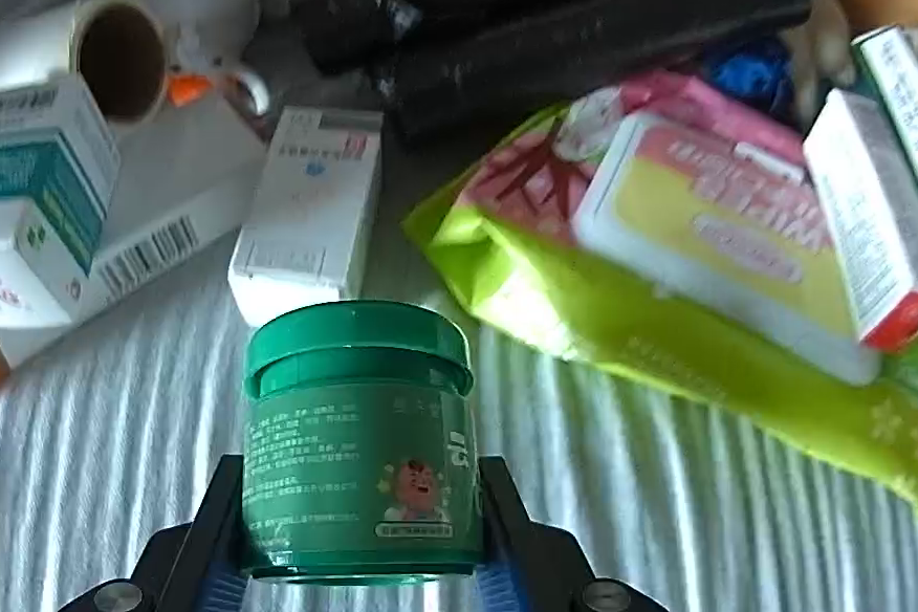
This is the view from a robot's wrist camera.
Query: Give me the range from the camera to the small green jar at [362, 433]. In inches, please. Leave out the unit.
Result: 3.7
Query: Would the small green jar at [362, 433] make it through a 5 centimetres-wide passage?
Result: Yes.
